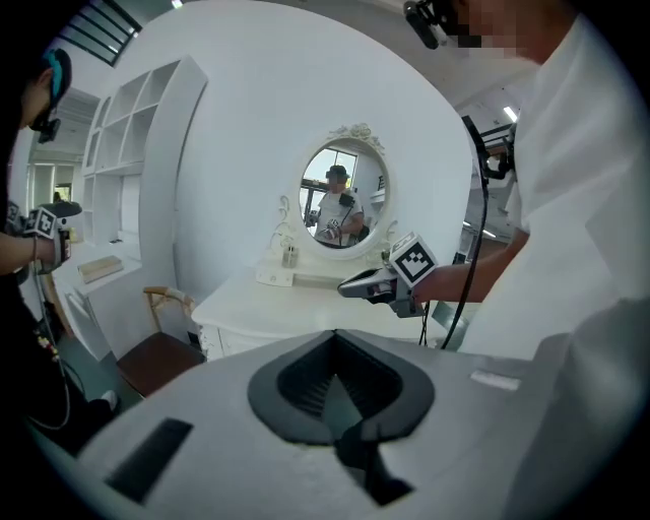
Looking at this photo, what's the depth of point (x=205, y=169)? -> Maybe 27.6 in.
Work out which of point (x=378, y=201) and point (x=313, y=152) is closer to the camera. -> That's point (x=313, y=152).
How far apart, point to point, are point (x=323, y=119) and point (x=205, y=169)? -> I get 29.9 in.
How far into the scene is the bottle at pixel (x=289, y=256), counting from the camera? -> It's roughly 32.5 in from the lens.
